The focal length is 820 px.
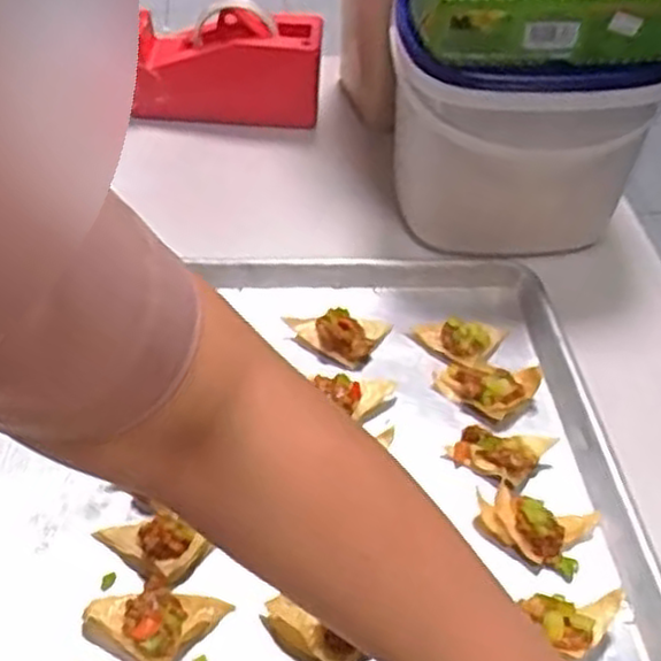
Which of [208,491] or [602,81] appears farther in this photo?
[602,81]

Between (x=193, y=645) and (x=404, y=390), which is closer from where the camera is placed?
(x=193, y=645)

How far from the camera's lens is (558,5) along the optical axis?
0.630 meters

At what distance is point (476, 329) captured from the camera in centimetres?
67.0

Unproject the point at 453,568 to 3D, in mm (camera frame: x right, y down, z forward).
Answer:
(46, 90, 311)

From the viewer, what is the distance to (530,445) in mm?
591

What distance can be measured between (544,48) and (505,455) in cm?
31.0

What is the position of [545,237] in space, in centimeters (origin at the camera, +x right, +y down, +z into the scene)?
(18.7, -8.0, 74.2)

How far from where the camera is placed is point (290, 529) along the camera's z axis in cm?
29.9

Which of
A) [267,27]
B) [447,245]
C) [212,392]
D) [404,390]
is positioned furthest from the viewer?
[267,27]

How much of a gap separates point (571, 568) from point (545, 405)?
14.8 cm

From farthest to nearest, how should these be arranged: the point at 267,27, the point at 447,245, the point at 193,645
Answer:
1. the point at 267,27
2. the point at 447,245
3. the point at 193,645

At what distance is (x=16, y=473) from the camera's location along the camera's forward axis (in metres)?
0.560

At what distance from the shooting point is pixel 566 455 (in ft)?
1.986

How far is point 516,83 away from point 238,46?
0.350 meters

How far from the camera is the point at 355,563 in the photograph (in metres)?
0.300

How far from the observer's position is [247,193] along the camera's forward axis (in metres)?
0.910

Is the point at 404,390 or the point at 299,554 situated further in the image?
the point at 404,390

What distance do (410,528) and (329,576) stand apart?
0.116 feet

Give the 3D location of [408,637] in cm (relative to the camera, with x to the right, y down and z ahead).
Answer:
(2.9, 11.4, 30.4)

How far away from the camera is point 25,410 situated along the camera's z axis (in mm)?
258

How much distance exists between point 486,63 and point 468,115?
0.039 m

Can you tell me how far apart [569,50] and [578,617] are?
41.6 centimetres
